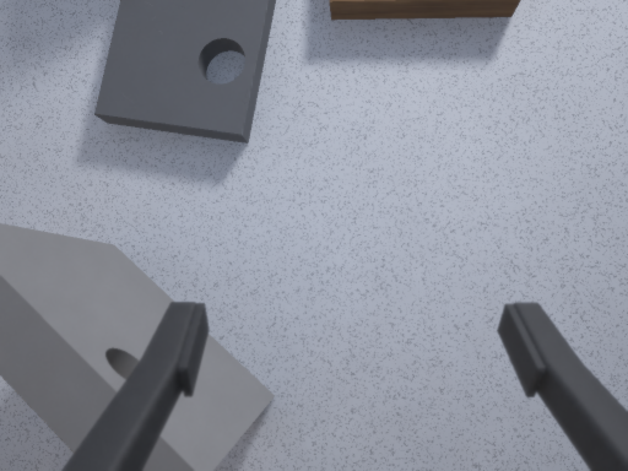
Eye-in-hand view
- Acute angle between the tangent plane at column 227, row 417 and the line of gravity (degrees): 0
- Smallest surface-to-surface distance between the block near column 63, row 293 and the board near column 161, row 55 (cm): 6.7
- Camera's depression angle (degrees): 81
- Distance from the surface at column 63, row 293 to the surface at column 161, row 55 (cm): 14.7
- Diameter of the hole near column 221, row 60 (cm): 2.6
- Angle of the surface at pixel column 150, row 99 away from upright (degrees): 90
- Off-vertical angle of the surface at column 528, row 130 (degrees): 90
